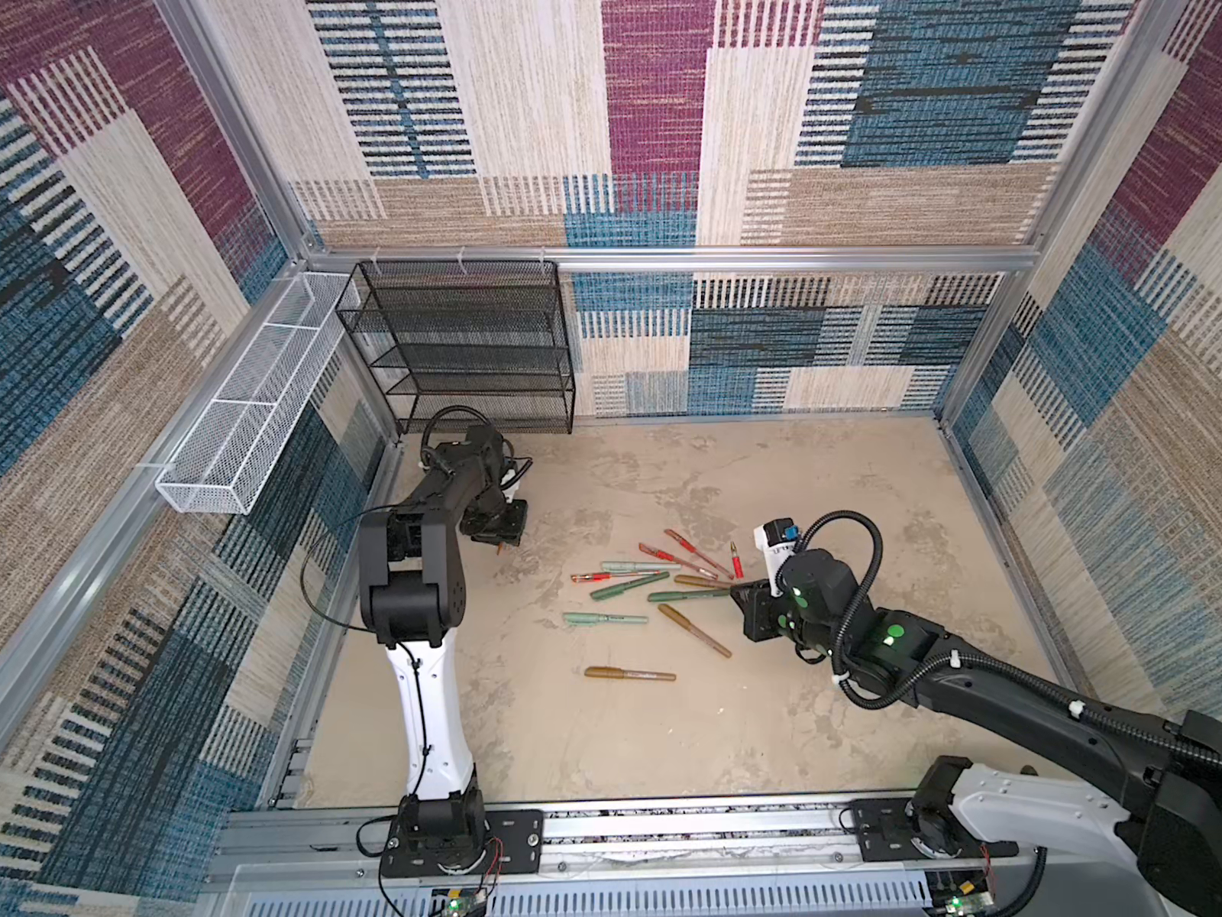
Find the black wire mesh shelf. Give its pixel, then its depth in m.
(452, 345), 1.111 m
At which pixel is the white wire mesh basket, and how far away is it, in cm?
(224, 458), 72.0 cm
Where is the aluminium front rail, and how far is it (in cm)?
(254, 865), 73.9 cm
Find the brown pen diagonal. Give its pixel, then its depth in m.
(688, 625), 0.928 m
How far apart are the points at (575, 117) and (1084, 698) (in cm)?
88.2
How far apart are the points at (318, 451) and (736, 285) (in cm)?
78.6
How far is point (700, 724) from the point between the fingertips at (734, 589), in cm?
21.0
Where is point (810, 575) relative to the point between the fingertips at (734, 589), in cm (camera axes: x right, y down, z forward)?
4.9, -5.5, -20.8
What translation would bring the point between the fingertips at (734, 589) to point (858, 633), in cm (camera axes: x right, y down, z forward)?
10.2, 0.8, -20.0
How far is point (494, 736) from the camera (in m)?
0.836
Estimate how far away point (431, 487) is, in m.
0.674
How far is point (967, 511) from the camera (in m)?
1.084
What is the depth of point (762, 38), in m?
0.734
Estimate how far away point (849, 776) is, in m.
0.798
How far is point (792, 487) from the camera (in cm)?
111.9
